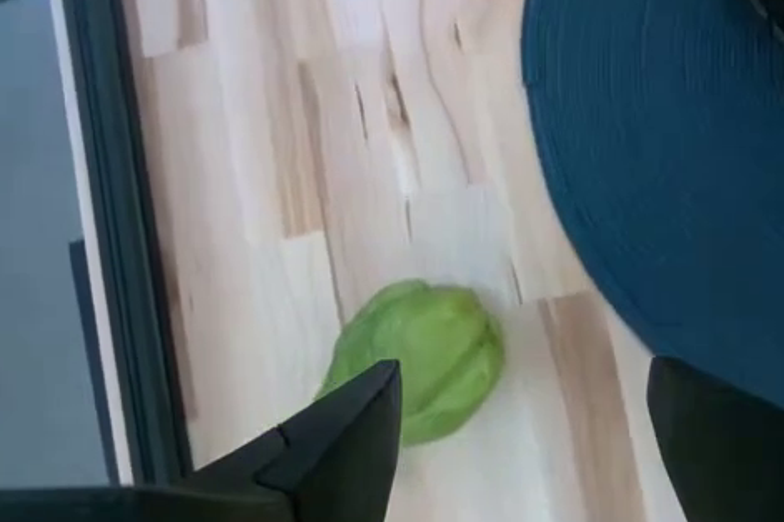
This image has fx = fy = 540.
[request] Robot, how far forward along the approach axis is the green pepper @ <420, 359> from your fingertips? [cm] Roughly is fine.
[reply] 9 centimetres.
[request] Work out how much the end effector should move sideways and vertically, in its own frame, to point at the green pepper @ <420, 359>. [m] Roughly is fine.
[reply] Left 0.03 metres, down 0.04 metres.
